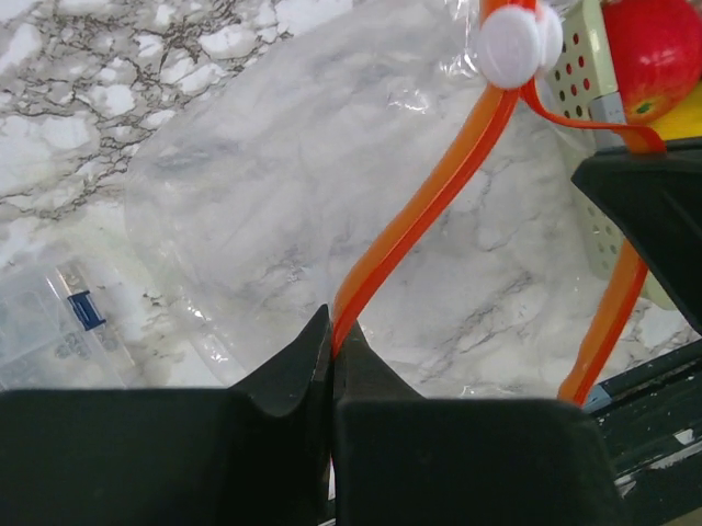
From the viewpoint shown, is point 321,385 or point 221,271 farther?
point 221,271

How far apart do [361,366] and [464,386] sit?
29.2cm

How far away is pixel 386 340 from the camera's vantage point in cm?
35.0

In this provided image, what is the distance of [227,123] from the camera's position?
31.8 cm

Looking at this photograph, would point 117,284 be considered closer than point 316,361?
No

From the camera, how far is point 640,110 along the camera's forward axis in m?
0.28

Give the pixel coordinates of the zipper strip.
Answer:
(428,208)

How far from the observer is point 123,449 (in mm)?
31

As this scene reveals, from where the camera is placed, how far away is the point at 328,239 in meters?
0.34

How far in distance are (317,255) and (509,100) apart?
256 millimetres

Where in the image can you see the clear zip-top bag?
(263, 187)

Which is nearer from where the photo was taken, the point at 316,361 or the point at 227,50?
the point at 316,361

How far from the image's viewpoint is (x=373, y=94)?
32.3 centimetres

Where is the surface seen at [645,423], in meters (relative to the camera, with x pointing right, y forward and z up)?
(0.259, 0.378, -0.138)

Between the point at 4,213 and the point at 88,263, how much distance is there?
68 mm

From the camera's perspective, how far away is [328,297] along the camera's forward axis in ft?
1.12

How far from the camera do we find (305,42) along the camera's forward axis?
31.5cm

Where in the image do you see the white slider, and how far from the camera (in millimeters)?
[513,44], 83 millimeters

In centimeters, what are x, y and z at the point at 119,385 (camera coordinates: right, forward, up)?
(-17.2, 31.1, -8.5)

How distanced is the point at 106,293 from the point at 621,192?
0.34 m
